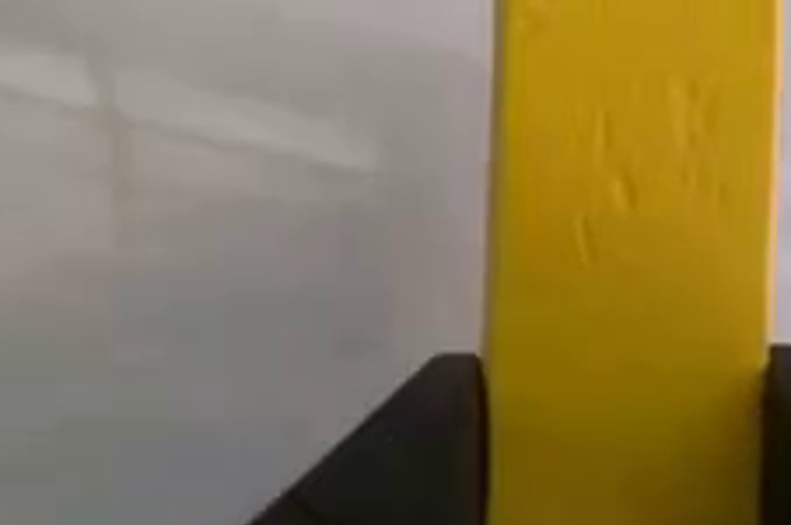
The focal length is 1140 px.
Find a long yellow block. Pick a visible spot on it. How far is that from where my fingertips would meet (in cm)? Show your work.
Where the fingertips would meet: pixel (609, 425), depth ≈ 10.9 cm
Long yellow block: pixel (631, 316), depth ≈ 10.1 cm
Forward = object depth - fingertip depth = 10.1 - 10.9 = -0.8 cm
Right of the fingertips ≈ 0.1 cm
Down from the fingertips ≈ -1.1 cm
Distance = sqrt(forward^2 + right^2 + down^2) = sqrt((-0.8)^2 + 0.1^2 + (-1.1)^2) = 1.4 cm
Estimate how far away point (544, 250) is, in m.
0.101
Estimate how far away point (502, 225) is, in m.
0.101
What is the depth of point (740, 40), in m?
0.102
